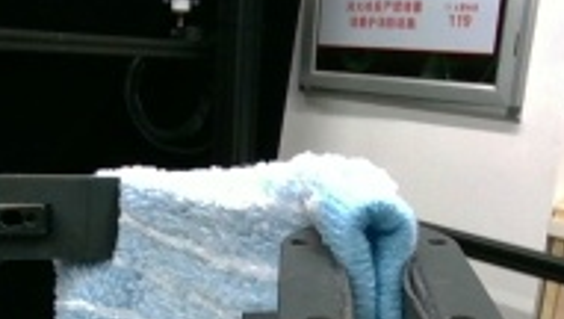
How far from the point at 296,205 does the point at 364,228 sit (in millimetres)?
19

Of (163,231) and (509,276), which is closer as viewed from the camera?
(163,231)

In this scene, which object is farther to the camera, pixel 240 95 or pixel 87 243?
pixel 240 95

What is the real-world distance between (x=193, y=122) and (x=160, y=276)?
4.915 feet

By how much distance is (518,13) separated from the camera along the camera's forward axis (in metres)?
1.366

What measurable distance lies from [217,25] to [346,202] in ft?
4.945

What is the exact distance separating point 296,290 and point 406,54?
152.5 centimetres

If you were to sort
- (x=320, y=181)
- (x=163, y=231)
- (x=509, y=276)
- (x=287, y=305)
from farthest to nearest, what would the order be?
(x=509, y=276)
(x=163, y=231)
(x=320, y=181)
(x=287, y=305)

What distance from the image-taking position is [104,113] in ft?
4.905

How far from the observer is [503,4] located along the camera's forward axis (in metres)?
1.386

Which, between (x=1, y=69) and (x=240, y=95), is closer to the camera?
(x=1, y=69)

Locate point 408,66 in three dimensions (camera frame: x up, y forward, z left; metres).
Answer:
(0.218, 1.554, -0.305)

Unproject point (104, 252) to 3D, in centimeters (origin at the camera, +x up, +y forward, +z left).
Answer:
(-2.6, 18.1, 5.0)

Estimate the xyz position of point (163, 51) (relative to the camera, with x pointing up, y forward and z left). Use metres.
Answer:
(0.238, 1.492, 0.263)

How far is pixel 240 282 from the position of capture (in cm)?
14.0

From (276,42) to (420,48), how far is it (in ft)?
1.147

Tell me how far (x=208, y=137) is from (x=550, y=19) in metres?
0.837

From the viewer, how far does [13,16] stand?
1301 millimetres

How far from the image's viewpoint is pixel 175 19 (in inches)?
61.52

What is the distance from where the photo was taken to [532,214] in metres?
1.377

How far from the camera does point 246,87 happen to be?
1.580 meters

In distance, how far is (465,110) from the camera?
1.473m

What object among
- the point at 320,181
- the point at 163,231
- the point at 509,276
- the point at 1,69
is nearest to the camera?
the point at 320,181
